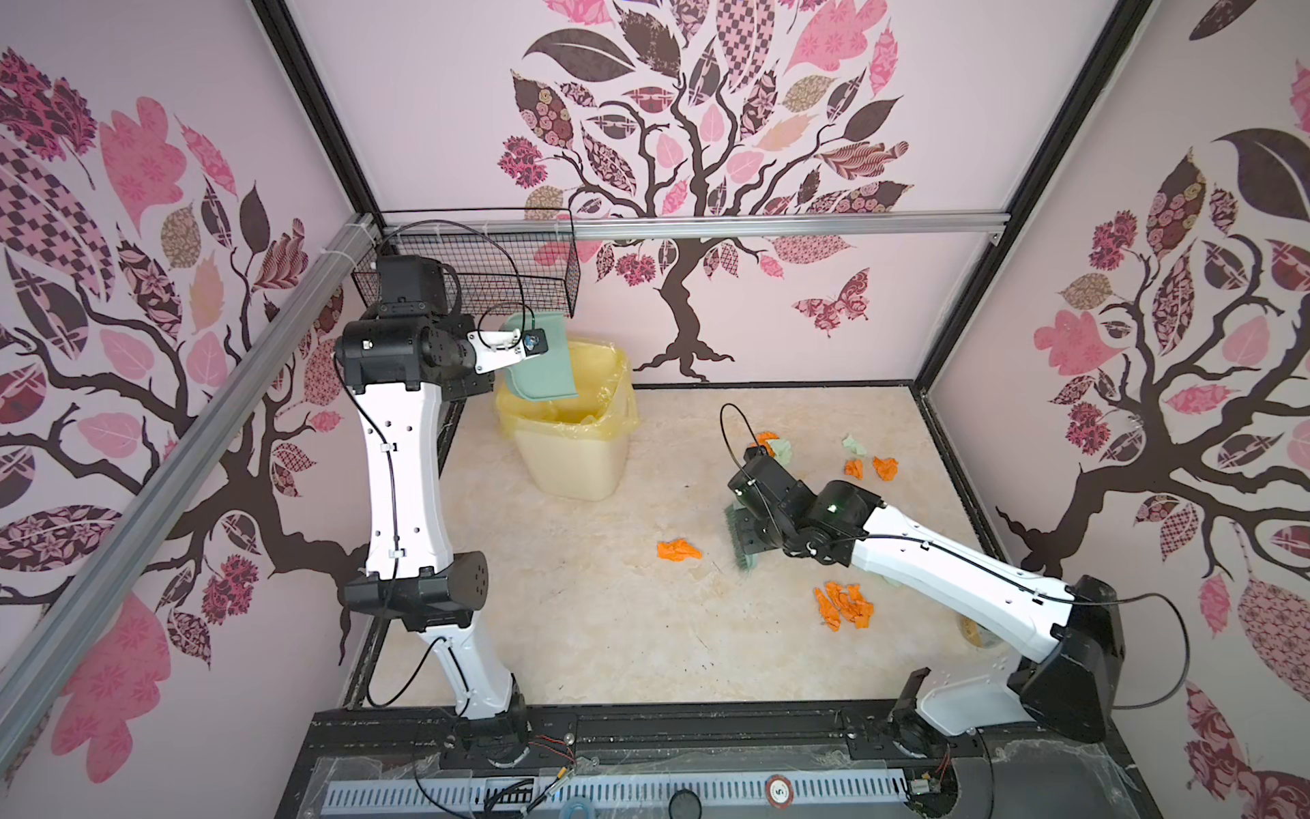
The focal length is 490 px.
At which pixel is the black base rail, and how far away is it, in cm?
(860, 735), 75.1 cm
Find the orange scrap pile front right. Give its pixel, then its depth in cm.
(836, 603), 87.7 cm
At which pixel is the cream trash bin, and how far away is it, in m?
(565, 464), 0.945 m
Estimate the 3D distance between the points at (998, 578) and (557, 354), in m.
0.671
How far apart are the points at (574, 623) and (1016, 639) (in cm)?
66.0
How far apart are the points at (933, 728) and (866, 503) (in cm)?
34.2
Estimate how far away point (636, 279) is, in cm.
106.2
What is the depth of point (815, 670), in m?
0.823
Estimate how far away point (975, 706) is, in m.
0.560
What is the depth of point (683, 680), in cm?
81.6
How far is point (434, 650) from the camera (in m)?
0.559
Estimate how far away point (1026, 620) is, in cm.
42.8
